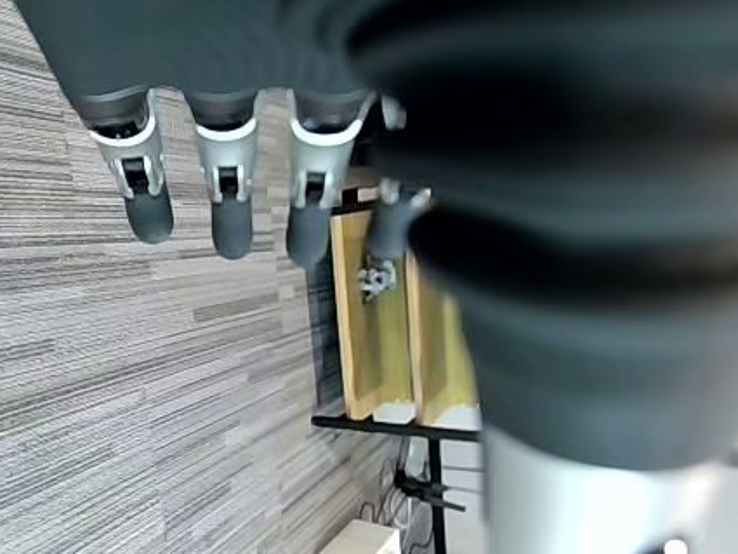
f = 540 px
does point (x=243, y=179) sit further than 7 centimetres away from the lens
Yes.
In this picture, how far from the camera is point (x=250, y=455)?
102.1 centimetres.
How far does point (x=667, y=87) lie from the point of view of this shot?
5.0 centimetres.
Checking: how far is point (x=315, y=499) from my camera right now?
122.5 centimetres.
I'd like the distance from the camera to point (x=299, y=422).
118.0 centimetres.
